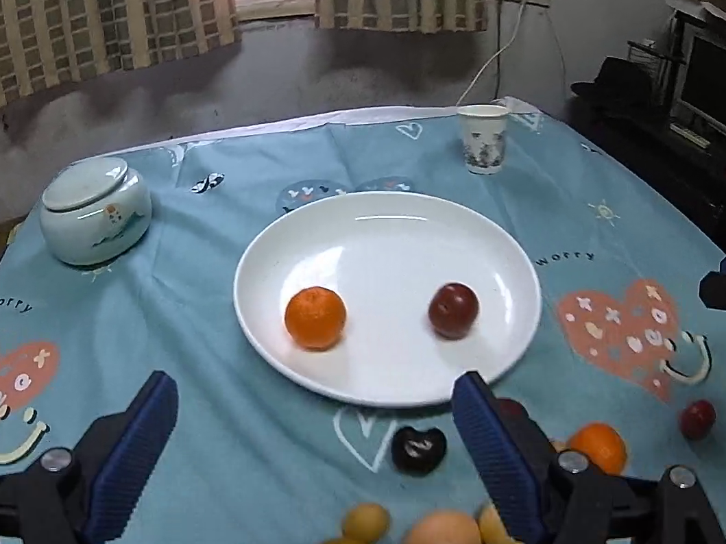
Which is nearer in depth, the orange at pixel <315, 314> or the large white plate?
The orange
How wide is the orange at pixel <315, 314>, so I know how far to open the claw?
4.5 cm
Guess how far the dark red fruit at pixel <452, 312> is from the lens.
29.5 cm
